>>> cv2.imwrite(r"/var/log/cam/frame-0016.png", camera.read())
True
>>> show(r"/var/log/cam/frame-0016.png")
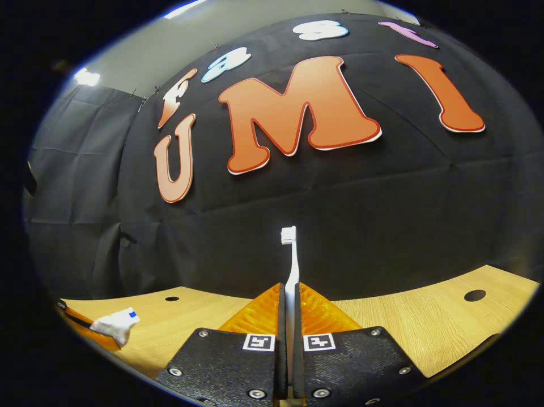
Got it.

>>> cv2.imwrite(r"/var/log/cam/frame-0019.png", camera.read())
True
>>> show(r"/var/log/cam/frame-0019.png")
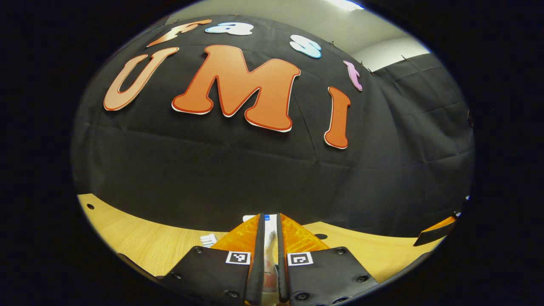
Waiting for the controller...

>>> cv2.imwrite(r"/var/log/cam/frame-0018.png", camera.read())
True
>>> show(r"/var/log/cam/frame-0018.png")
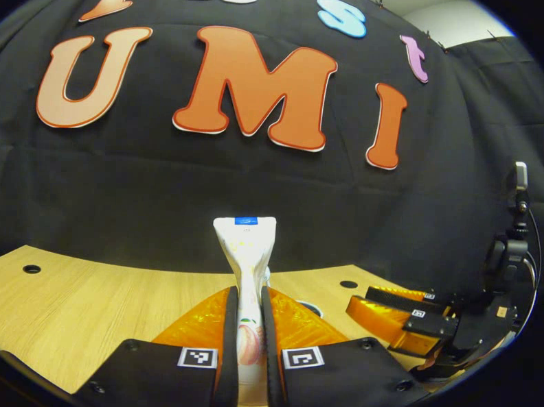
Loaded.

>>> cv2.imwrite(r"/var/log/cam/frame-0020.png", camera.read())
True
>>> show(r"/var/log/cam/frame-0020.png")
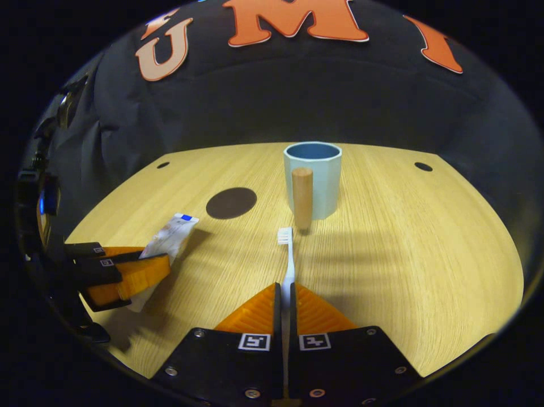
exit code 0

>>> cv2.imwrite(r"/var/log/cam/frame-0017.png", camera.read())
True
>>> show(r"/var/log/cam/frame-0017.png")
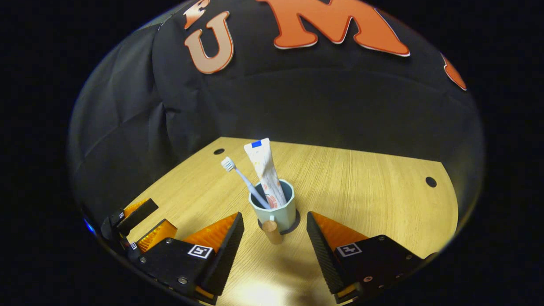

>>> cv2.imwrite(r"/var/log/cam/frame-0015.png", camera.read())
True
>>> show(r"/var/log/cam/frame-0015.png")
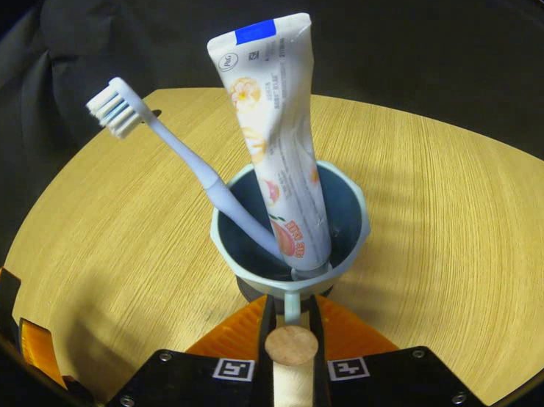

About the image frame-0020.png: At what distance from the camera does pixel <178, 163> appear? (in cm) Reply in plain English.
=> The range from the camera to pixel <178, 163> is 53.3 cm.
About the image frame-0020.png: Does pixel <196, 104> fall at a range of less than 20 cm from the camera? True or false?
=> false
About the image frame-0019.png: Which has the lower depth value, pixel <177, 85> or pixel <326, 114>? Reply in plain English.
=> Of pixel <177, 85> and pixel <326, 114>, the shallower in depth is pixel <177, 85>.
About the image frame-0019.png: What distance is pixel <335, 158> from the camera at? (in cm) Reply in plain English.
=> As far as I can tell, pixel <335, 158> is 57.0 cm from the camera.
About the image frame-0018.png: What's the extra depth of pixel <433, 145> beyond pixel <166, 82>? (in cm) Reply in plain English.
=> From the camera, pixel <433, 145> is more distant than pixel <166, 82> by 40.3 cm.
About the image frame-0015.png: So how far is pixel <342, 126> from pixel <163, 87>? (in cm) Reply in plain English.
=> The estimated distance from pixel <163, 87> to pixel <342, 126> is 41.2 cm.
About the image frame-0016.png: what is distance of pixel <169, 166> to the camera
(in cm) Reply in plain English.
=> The distance between the lens and pixel <169, 166> is 57.2 cm.
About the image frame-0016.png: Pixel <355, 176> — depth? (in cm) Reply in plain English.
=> Pixel <355, 176> has a depth from the camera of 31.3 cm.
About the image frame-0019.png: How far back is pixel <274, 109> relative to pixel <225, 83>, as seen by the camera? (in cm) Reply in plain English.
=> Along the depth axis, pixel <274, 109> lies beyond pixel <225, 83> by 8.2 cm.
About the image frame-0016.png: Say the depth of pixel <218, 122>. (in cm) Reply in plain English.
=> As far as I can tell, pixel <218, 122> is 44.3 cm from the camera.
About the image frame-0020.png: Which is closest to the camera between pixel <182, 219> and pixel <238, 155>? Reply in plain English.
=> Comparing how far pixel <182, 219> and pixel <238, 155> are from the camera, the nearer is pixel <182, 219>.
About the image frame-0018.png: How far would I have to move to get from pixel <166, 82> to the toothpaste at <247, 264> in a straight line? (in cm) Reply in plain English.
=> Between pixel <166, 82> and the toothpaste at <247, 264>, the distance is 45.7 cm.
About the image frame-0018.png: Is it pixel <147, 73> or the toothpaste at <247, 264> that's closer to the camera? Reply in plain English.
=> Between pixel <147, 73> and the toothpaste at <247, 264>, the one more in the foreground is the toothpaste at <247, 264>.
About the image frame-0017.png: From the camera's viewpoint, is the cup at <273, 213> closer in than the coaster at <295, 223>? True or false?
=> true
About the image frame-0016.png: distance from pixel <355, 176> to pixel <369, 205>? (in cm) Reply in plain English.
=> The straight-line distance between pixel <355, 176> and pixel <369, 205> is 6.7 cm.
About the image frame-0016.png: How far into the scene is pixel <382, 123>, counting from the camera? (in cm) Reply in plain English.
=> Measured from the camera, pixel <382, 123> is 27.2 cm away.
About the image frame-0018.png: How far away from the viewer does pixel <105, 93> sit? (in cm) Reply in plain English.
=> The camera's distance to pixel <105, 93> comes out to 31.0 cm.
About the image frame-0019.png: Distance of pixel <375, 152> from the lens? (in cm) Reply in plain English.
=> The distance from the camera to pixel <375, 152> is 65.9 cm.
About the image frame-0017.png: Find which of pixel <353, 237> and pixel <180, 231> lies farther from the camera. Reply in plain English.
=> Of pixel <353, 237> and pixel <180, 231>, the one sitting further away is pixel <180, 231>.
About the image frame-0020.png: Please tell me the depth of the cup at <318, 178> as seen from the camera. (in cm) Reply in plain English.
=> The depth of the cup at <318, 178> is 20.2 cm.
